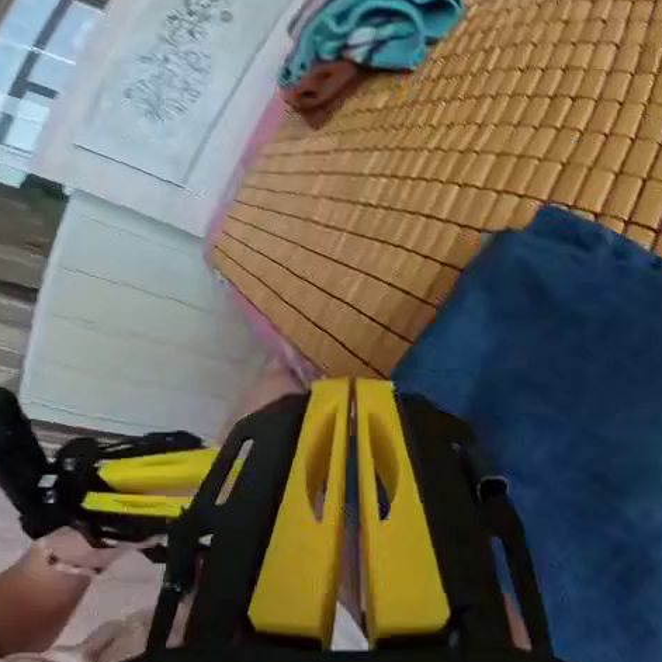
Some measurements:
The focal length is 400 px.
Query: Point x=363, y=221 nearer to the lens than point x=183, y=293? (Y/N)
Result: Y
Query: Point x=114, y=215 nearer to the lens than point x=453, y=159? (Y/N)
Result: N
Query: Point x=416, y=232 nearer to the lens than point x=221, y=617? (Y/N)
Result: N
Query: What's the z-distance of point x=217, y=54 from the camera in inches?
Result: Maybe 39.2 inches.
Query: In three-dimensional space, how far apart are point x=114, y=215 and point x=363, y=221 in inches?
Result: About 38.9 inches.
